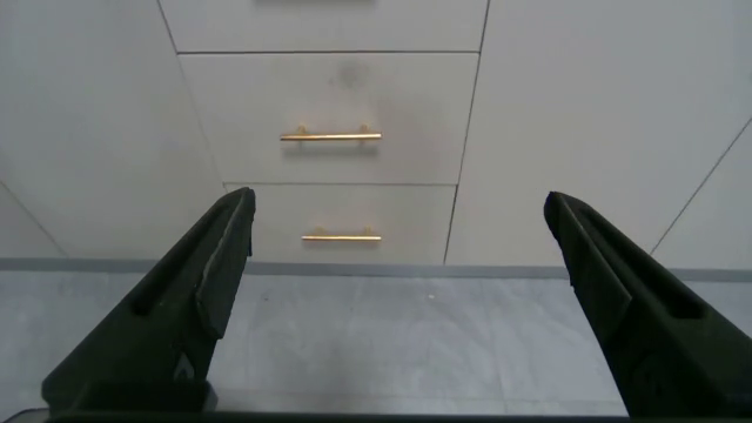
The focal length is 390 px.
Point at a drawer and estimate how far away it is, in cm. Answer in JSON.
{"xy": [264, 94], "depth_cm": 52.3}
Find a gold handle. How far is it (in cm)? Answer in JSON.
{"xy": [301, 135], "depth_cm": 54.6}
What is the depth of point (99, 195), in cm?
66.7
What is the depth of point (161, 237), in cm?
73.2
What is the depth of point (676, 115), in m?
0.533
